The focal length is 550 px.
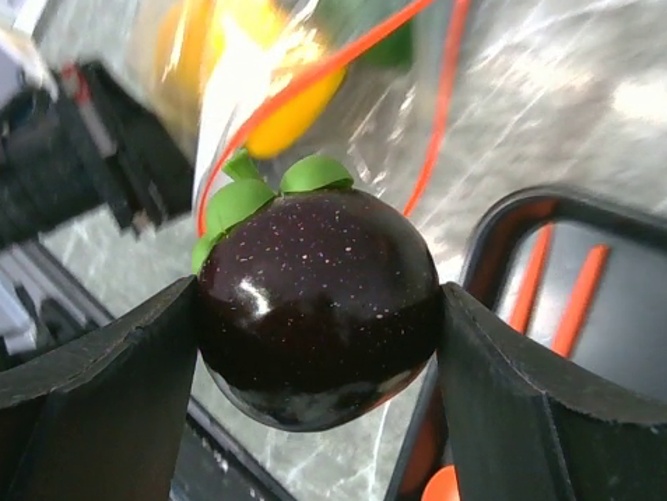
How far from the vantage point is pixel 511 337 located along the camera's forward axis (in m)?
0.101

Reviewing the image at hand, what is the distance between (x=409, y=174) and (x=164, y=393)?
0.718 feet

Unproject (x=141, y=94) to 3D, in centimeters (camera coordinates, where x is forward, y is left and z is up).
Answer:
(47.3, 16.7, 13.6)

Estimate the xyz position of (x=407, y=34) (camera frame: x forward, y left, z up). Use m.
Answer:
(0.289, -0.040, 0.116)

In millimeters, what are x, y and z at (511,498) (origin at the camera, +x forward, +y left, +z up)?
(83, -27, -37)

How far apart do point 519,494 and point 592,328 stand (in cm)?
19.3

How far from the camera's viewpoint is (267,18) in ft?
0.937

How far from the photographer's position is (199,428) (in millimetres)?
446

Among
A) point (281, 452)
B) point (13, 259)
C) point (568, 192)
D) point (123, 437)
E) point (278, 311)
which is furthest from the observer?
point (13, 259)

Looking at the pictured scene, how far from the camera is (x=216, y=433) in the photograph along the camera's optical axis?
43.8cm

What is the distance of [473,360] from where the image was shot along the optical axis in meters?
0.105

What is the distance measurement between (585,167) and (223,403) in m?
0.313

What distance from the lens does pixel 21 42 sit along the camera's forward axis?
0.918ft

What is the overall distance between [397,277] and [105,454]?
0.223 feet

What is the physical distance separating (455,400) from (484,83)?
19.9cm

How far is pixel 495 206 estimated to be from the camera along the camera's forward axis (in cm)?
25.3

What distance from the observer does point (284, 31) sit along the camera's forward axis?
28.2 centimetres

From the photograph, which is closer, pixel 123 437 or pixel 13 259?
pixel 123 437

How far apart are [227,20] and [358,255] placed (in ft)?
0.735

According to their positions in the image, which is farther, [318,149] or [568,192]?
[318,149]

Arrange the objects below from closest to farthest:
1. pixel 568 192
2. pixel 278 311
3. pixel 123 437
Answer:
1. pixel 123 437
2. pixel 278 311
3. pixel 568 192

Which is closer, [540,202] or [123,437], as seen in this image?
[123,437]

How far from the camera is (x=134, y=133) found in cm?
30.5
